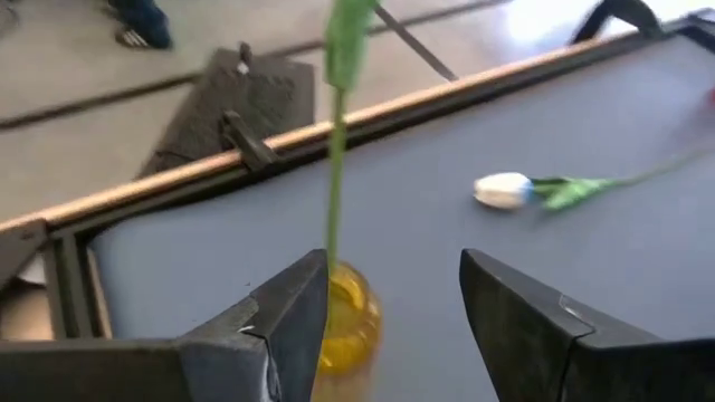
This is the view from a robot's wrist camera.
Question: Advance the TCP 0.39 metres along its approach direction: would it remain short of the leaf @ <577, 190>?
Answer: No

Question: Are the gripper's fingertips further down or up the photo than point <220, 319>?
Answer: Up

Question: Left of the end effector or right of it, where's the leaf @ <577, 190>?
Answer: Right

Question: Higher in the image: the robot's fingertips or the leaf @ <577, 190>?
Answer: The leaf @ <577, 190>

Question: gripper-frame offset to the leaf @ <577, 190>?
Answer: 0.199 metres right; 0.051 metres down; 0.237 metres forward

